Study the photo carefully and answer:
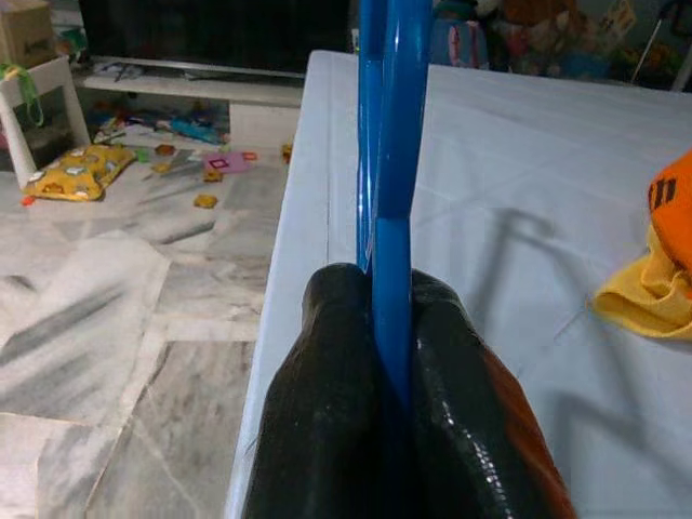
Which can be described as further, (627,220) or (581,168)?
(581,168)

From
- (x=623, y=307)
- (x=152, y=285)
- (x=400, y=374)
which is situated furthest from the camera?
(x=152, y=285)

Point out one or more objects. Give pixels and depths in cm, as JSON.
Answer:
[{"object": "blue bar", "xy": [391, 163], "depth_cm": 7.4}]

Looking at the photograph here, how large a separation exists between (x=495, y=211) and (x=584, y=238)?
0.182ft

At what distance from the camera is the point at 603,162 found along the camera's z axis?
0.396 metres

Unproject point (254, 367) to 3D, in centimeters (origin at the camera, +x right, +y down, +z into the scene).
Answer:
(-3.6, 4.1, 16.6)

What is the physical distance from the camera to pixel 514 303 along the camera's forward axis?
0.212 metres

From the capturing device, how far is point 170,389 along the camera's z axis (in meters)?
0.967

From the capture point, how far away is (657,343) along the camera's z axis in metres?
0.200

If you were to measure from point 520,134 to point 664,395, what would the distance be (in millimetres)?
315

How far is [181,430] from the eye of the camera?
0.894m

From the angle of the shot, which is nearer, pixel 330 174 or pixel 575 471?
pixel 575 471

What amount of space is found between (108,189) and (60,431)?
101.6 cm

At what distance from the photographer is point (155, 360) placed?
1025 mm

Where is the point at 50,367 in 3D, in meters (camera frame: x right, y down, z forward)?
(-0.675, 0.243, 0.983)

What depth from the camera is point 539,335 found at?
19.6 cm

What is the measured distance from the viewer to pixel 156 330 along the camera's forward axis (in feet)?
3.609

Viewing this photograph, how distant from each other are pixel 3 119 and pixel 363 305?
5.936 feet
